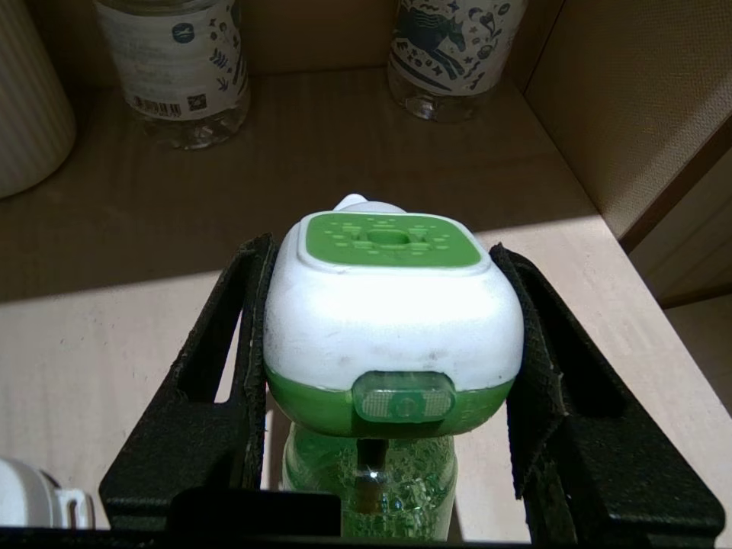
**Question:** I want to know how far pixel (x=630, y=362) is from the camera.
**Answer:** 23.2 cm

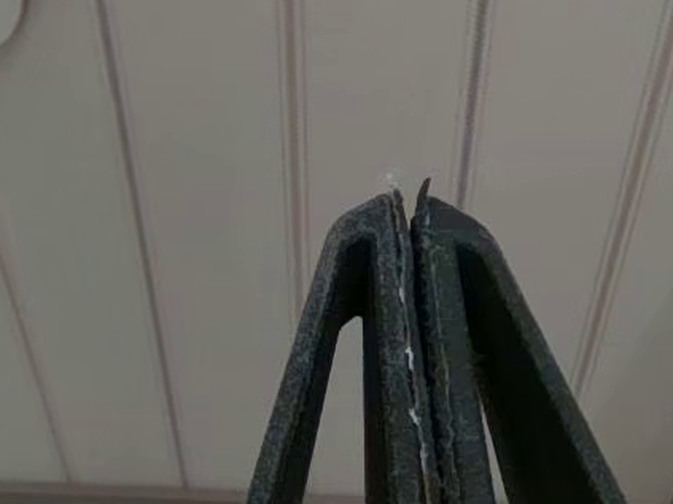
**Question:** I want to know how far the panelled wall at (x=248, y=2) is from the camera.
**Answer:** 57.8 cm

